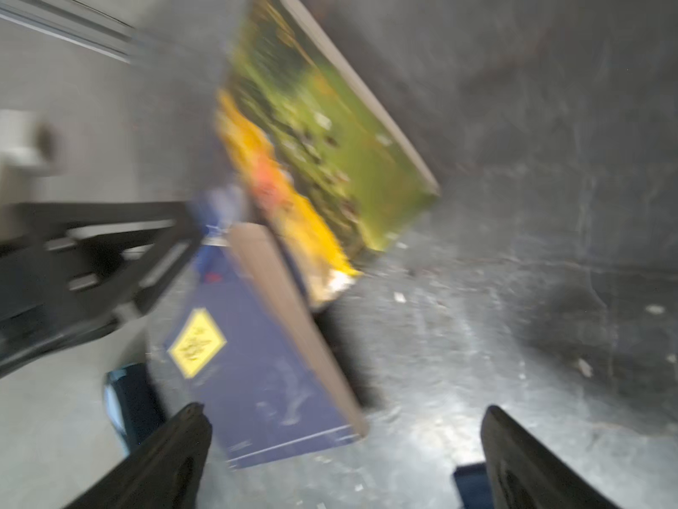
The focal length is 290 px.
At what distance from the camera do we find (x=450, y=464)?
132 millimetres

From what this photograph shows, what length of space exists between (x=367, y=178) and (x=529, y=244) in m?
0.071

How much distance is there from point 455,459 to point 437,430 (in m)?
0.013

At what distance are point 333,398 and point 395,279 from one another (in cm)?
6.7

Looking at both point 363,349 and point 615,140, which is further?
point 363,349

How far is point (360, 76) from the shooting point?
5.79 inches

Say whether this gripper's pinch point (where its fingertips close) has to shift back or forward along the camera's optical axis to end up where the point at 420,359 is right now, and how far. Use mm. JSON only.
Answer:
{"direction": "forward", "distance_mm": 43}

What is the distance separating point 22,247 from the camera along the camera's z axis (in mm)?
138

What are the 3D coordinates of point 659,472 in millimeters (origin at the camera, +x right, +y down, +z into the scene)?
(101, 64, 87)

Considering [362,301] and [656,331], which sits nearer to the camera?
[656,331]

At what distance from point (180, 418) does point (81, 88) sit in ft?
1.640

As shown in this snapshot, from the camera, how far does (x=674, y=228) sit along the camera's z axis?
81mm

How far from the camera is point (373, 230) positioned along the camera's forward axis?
13.5 cm

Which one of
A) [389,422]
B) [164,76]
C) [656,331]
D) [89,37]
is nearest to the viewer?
[656,331]

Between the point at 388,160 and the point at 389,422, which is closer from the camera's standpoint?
the point at 388,160

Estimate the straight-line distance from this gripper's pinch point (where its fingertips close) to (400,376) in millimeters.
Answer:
61

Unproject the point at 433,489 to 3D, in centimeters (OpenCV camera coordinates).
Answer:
(4.7, 10.8, 13.9)

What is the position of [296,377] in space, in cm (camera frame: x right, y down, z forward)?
(-2.4, 6.6, 16.3)

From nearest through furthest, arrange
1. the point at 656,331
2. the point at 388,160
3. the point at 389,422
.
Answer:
1. the point at 656,331
2. the point at 388,160
3. the point at 389,422

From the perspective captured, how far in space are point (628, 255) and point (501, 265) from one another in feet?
0.118

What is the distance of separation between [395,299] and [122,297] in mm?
143

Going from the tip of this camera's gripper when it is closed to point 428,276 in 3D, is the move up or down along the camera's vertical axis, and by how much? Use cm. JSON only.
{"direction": "up", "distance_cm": 4.1}

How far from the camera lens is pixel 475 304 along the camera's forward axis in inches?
4.68

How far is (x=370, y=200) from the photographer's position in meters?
0.134

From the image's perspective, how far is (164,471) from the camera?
2.87 inches

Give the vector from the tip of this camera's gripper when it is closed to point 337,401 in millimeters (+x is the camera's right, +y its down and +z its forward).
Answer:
(-2, 22, 57)

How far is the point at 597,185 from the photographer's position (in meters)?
0.091
